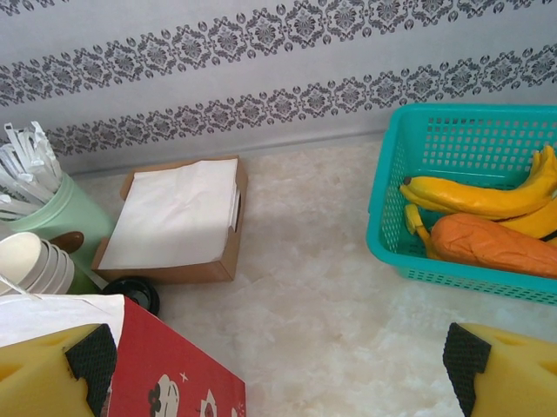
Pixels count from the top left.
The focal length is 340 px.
Input: Of the spot at pixel (1,312) and the spot at pixel (49,338), which sits deeper in the scene?
a. the spot at pixel (1,312)
b. the spot at pixel (49,338)
Output: a
Input: Is the spot at pixel (362,363) nearer to the point the photo was taken from than the spot at pixel (50,56)?
a. Yes
b. No
Output: a
Input: I want to know how far the spot at pixel (18,105) is from the camera.
a. 1321 mm
b. 633 mm
Output: b
Input: The spot at pixel (388,398) is less than 880 mm from camera, true?
a. No
b. Yes
Output: b
Input: What's the distance from my viewpoint to the spot at pixel (334,398)?
a. 196 mm
b. 385 mm
Output: b
